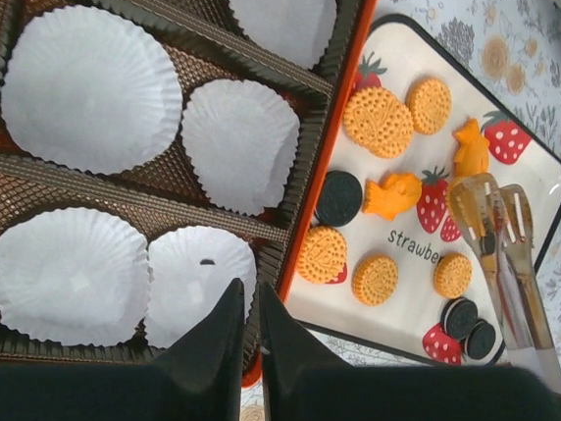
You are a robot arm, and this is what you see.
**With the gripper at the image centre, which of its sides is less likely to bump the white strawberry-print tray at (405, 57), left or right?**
Left

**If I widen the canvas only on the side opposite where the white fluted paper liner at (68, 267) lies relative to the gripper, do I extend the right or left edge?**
Right

